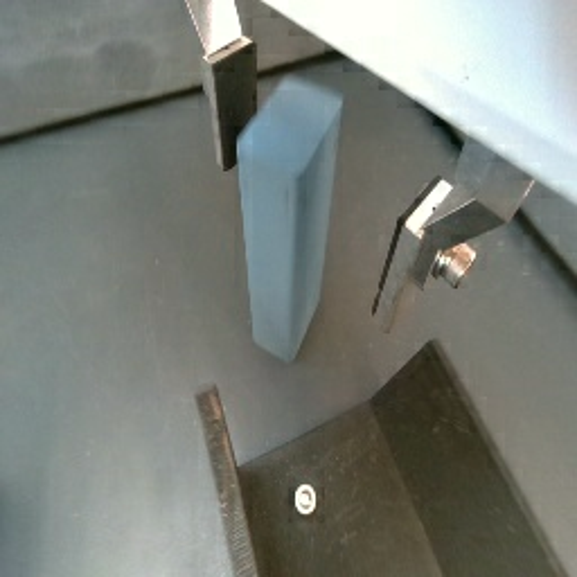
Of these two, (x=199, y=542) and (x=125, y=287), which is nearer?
(x=199, y=542)

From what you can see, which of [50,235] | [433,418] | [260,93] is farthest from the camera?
[260,93]

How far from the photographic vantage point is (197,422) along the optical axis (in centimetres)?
18.1

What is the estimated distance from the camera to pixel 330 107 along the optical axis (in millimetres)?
134

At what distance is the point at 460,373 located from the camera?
0.194 meters

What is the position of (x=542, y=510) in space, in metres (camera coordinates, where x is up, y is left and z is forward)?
(-0.077, -0.121, 0.163)

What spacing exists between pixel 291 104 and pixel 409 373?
104mm

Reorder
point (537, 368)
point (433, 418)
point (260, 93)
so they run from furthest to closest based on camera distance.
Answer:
1. point (260, 93)
2. point (537, 368)
3. point (433, 418)

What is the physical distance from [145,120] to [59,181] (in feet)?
0.256

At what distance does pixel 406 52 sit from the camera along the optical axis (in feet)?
0.232

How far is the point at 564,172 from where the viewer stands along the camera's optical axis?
0.061 metres

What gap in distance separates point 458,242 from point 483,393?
0.120 m

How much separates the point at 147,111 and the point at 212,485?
246 millimetres

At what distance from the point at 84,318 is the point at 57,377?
29 millimetres

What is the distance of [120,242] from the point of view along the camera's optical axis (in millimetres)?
237

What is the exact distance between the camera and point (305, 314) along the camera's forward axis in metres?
0.191

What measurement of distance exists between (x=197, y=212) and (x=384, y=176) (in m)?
0.141

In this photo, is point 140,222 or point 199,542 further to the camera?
point 140,222

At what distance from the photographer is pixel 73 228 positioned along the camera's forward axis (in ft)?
0.795

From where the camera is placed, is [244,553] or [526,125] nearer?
[526,125]

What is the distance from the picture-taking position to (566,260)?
0.717ft

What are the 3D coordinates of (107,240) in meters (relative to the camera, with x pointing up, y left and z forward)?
(0.026, 0.118, 0.238)

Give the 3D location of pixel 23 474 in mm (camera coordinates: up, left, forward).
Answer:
(-67, 125, 169)
